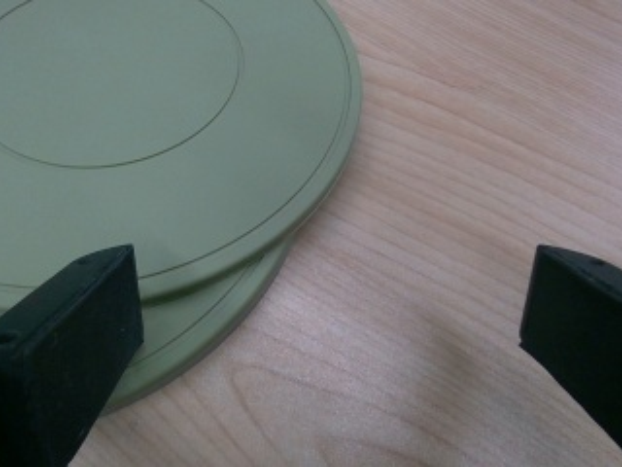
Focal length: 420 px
Of the spot at pixel [317, 35] and the spot at pixel [539, 423], the more distant from the viewpoint is the spot at pixel [317, 35].
The camera sees the spot at pixel [201, 187] at a depth of 10cm.
The camera sees the spot at pixel [348, 329] at a depth of 12cm.
A string stretched from the spot at pixel [49, 146] to the spot at pixel [348, 329] would measure 9cm.
Comparing the spot at pixel [45, 320] with the spot at pixel [49, 146], the object at greater depth is the spot at pixel [49, 146].
By my estimate, the spot at pixel [465, 185] is 14cm from the camera.
Taking depth into account, the spot at pixel [465, 185] and the spot at pixel [317, 35] are 7cm apart.
